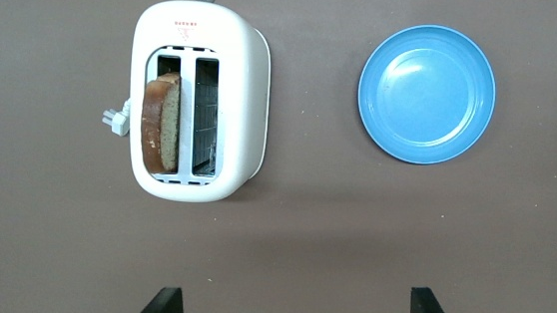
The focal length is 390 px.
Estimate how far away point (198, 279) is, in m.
0.61
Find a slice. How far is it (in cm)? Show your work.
Pixel: (161, 106)
Edge pixels: (159, 173), (162, 76)
Apparent span = √((162 − 159)² + (173 − 76)²) = 97 px
Real span ≈ 10.0 cm
Distance = focal length × real span ÷ apparent span = 390 × 10.0 ÷ 97 = 40.2 cm
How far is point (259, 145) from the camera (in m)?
0.53
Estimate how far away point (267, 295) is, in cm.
61.3
